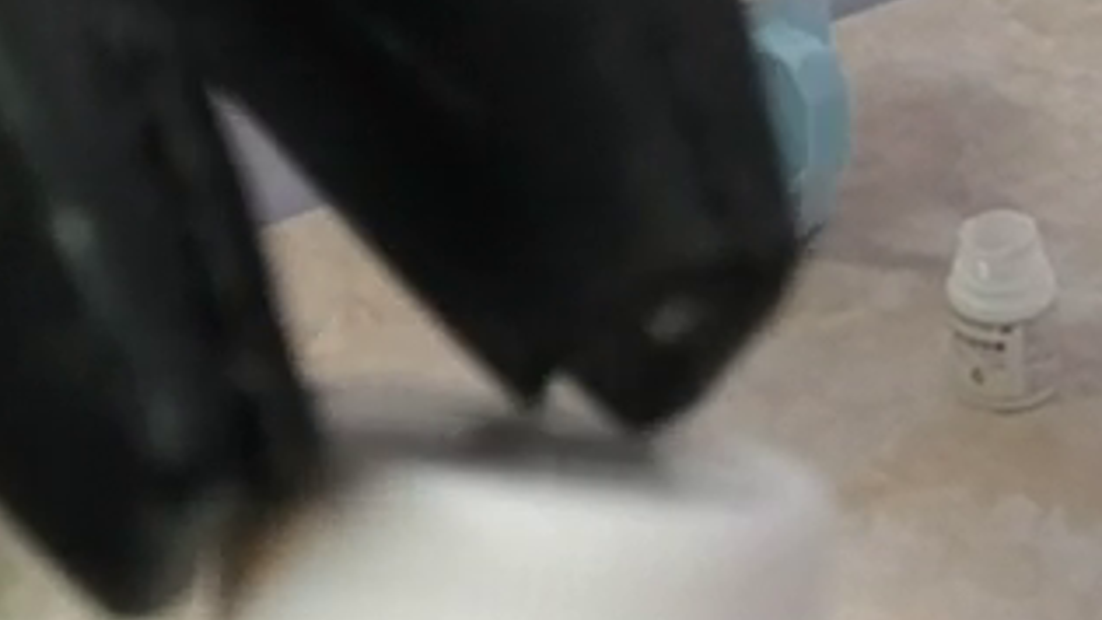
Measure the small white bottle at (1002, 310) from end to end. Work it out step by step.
Physical span ≈ 6.2 cm
Opposite edges: (998, 211), (1007, 407)
Span in pixels = sqrt((1007 - 998)^2 + (407 - 211)^2) = 196 px
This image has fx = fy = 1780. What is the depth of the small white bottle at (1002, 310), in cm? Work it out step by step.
Depth = focal length * physical span / span in pixels = 1780 * 6.2 / 196 = 56.3 cm
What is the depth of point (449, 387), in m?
0.62
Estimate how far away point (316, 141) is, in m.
0.10
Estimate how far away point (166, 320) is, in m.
0.06
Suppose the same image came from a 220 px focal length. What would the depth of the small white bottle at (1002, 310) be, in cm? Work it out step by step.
Depth = focal length * physical span / span in pixels = 220 * 6.2 / 196 = 7.0 cm
